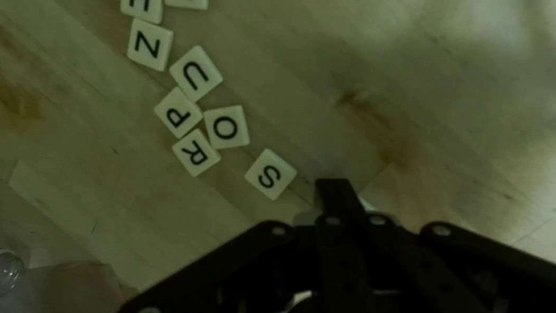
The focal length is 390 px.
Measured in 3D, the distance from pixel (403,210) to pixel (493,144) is 44 millimeters.
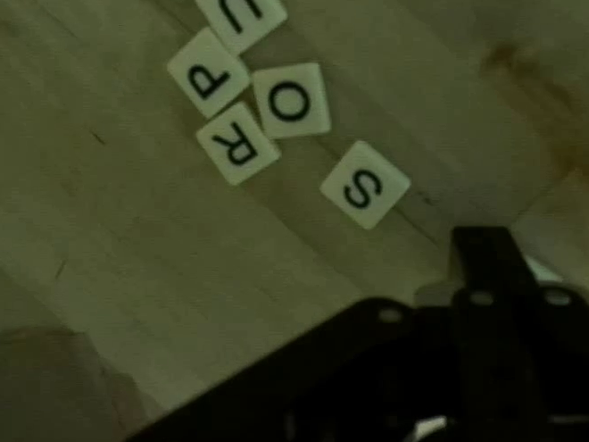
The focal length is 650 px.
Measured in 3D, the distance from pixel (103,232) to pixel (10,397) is 94 millimeters.
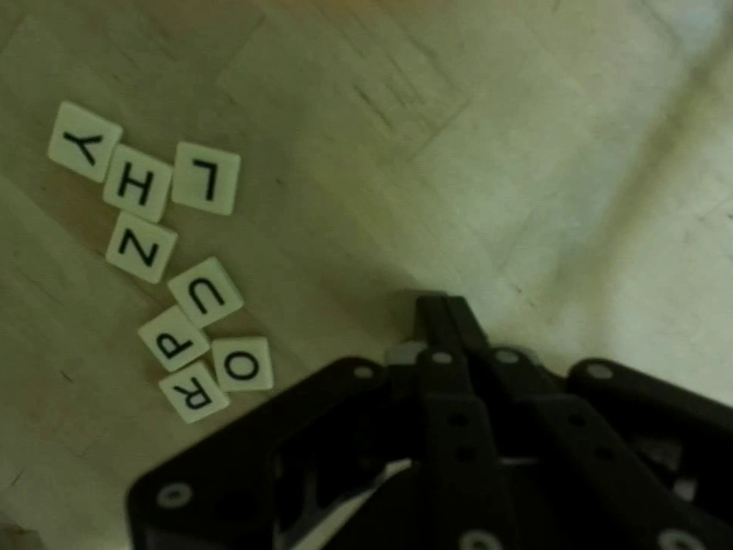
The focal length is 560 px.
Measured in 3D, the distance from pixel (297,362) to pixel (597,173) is 108 millimeters.
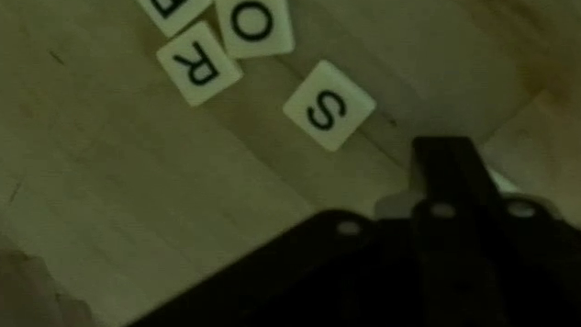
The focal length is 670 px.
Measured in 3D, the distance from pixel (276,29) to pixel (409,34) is 34 millimeters.
